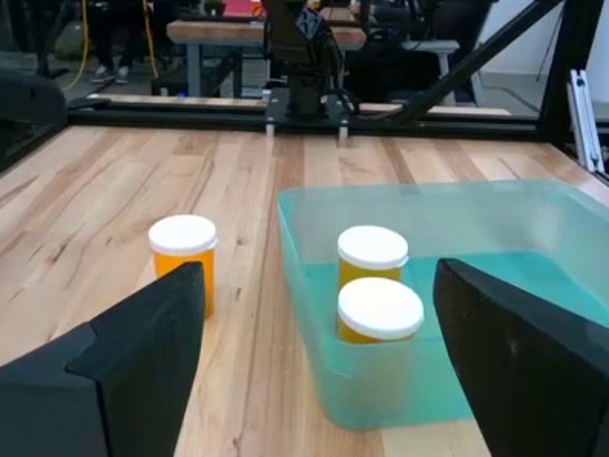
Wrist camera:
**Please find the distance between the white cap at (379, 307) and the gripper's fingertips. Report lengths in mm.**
Estimated at 171 mm.

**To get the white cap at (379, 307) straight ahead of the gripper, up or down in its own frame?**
It's down.

